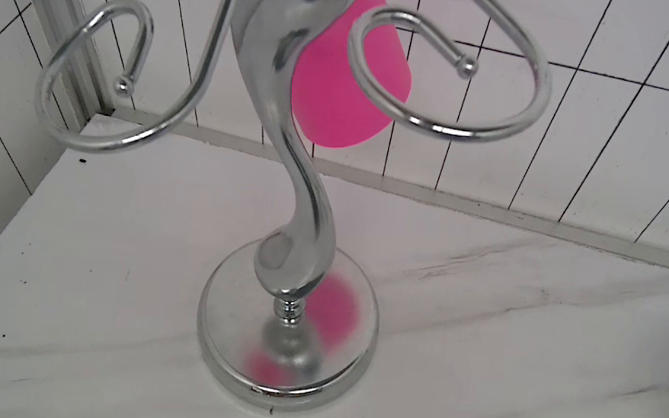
What's the range from the camera to the chrome hook stand at column 287, row 80 in cm?
24.8 centimetres from the camera.
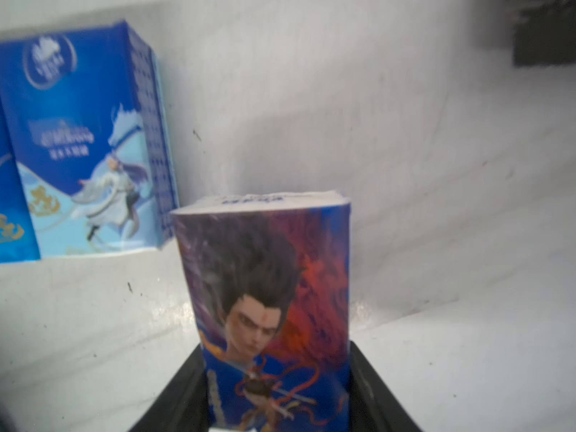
What's the range from the camera to the spot at column 432, row 378 in cm?
12.1 centimetres from the camera.
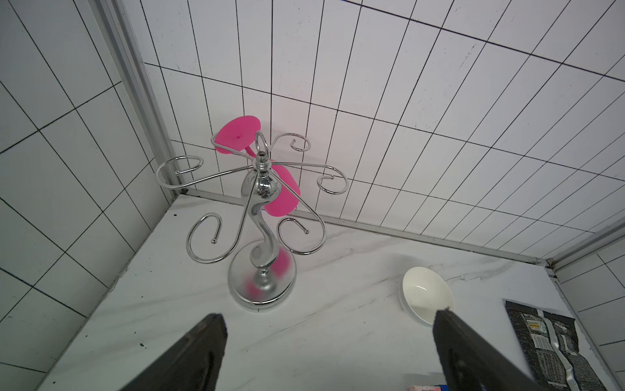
What's the range from the camera to the chrome stand at column 270, row 241 in cm?
39.8 centimetres from the camera.
